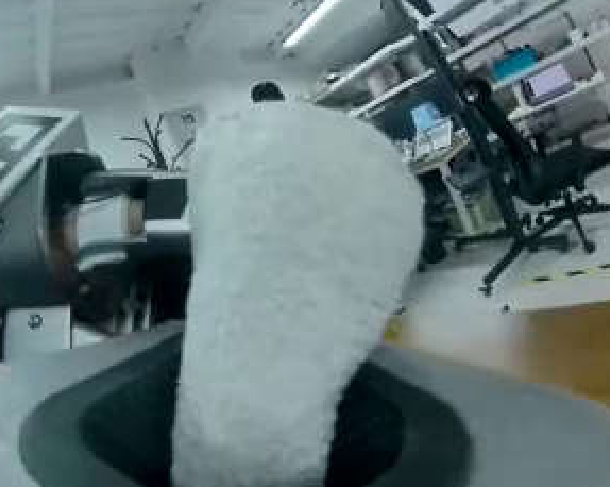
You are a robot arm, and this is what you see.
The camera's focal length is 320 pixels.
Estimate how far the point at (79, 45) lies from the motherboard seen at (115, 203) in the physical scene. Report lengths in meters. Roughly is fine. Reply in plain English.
I can't see the motherboard here.
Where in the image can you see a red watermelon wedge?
The camera can't see the red watermelon wedge from here.
